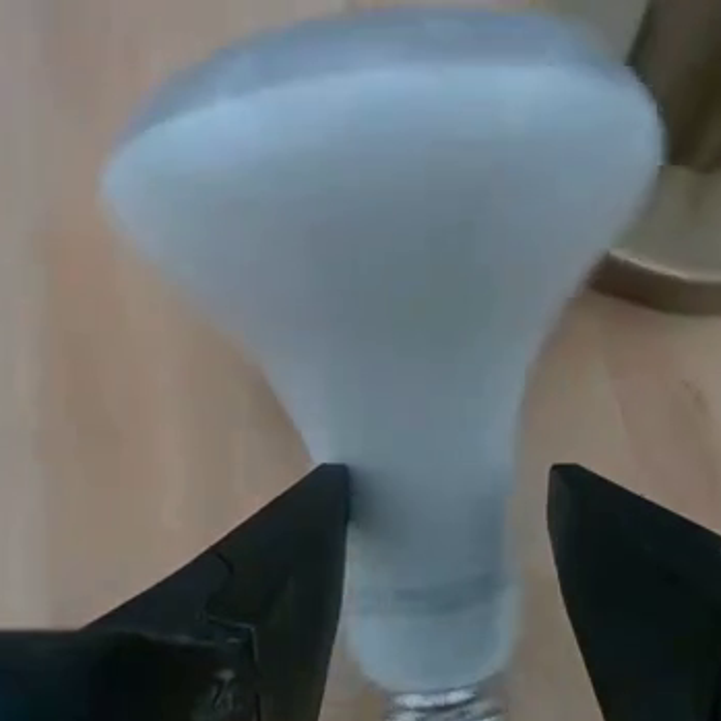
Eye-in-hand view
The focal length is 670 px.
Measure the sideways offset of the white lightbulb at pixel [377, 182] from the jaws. 1.3 centimetres left.
